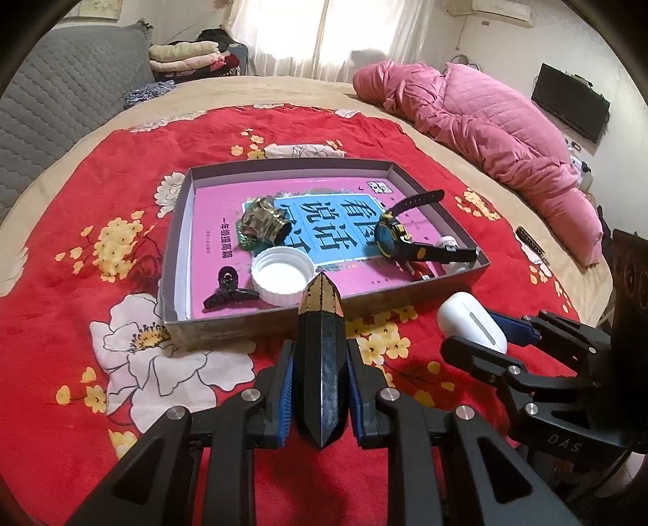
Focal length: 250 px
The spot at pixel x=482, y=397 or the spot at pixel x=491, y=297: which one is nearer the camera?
spot at pixel x=482, y=397
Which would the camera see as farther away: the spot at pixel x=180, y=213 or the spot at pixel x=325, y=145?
spot at pixel x=325, y=145
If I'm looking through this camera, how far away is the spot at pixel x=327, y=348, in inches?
4.0
